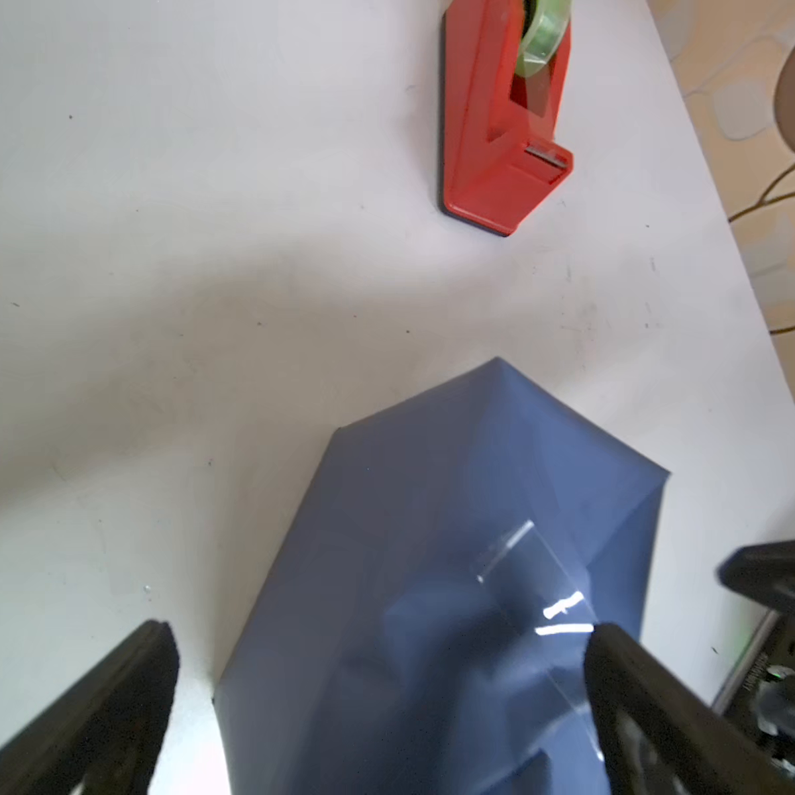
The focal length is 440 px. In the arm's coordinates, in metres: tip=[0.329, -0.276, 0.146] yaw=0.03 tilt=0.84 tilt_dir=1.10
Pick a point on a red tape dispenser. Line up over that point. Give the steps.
Red tape dispenser: at (497, 138)
Spot straight below the gripper: (352, 639)
Gap right in the picture ≈ 0.116 m
Gap up in the picture ≈ 0.226 m
Picture right, in the arm's axes = (cos(yaw), sin(yaw)) = (cos(0.03), sin(0.03)) = (1.000, 0.030)
Picture up, in the arm's axes = (-sin(yaw), cos(yaw)) = (-0.030, 1.000)
Move = gap right * picture right + gap up * picture up = 0.116 * (1.000, 0.030) + 0.226 * (-0.030, 1.000) = (0.109, 0.229) m
Target = tip + move = (0.329, -0.276) + (0.109, 0.229) = (0.438, -0.047) m
Distance to move = sqrt(0.109^2 + 0.229^2) = 0.254 m
Lined up before the move (within 0.02 m)? 0.254 >= 0.02, so no
